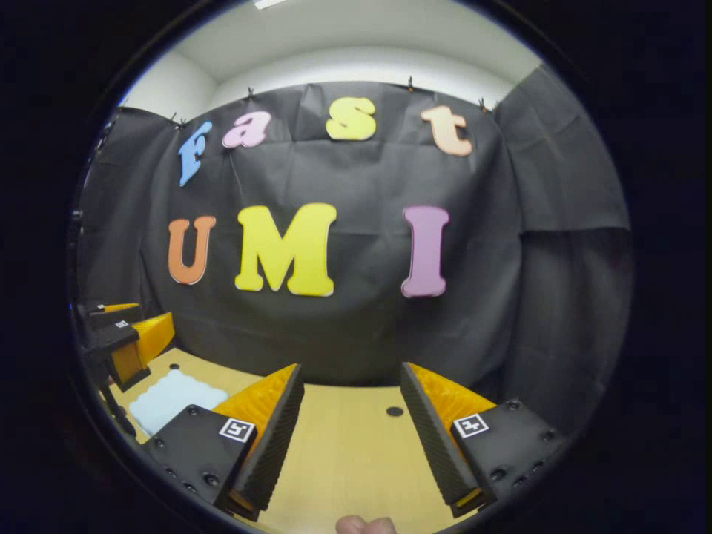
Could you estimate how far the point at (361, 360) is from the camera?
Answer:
Around 74.0cm
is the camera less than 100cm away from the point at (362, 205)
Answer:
Yes
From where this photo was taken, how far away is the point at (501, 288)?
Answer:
Around 72.8cm
